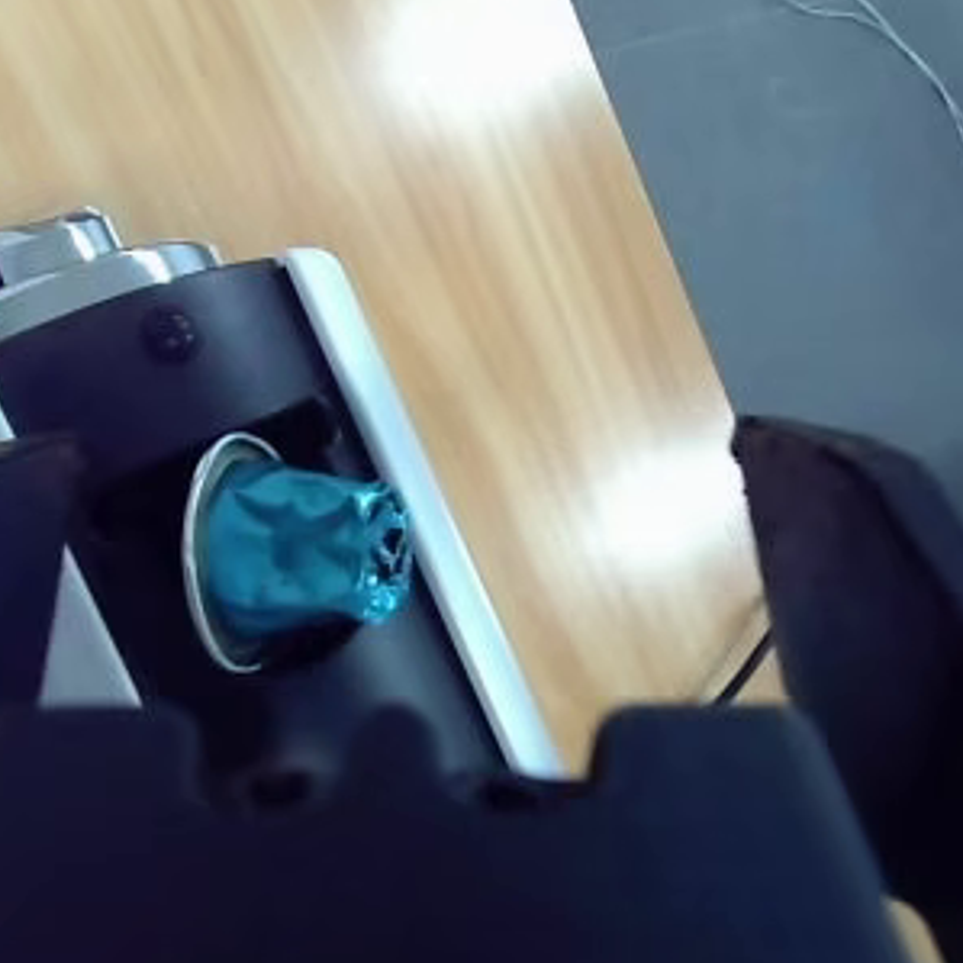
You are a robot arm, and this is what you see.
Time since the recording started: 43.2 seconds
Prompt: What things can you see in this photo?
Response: I can see a shiny blue capsule, a black machine with light-coloured and silver parts, a wooden surface, a grey floor, some cables and dark gripper parts.

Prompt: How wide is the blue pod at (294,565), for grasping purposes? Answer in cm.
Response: 3 centimeters

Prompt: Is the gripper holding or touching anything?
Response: The gripper doesn't appear to be holding anything, though its dark parts block some of the view.

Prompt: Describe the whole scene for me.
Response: The camera looks down at a black machine with pale sides and silver parts, standing on a light wooden surface with bright reflections. A shiny blue capsule with a crumpled end sits in an opening in the machine. Dark gripper parts fill the bottom and sides of the view, and a grey floor with a thin pale cable shows at the upper right.

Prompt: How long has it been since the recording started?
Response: It has been 43.2 seconds since the recording started.

